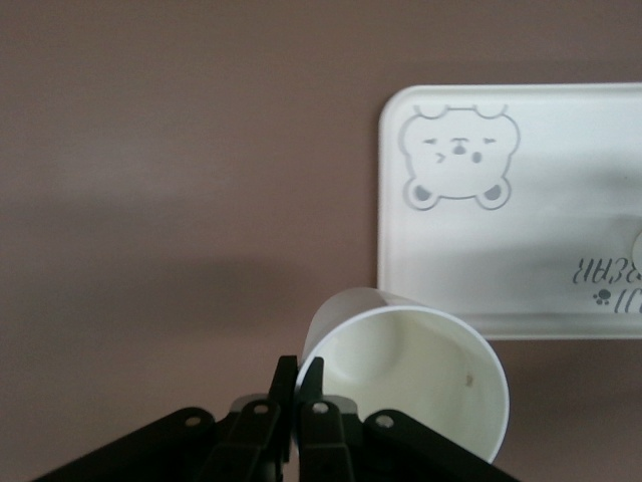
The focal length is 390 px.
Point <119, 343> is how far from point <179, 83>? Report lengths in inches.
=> Roughly 9.8 inches
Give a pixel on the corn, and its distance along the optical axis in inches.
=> This photo doesn't show any corn.
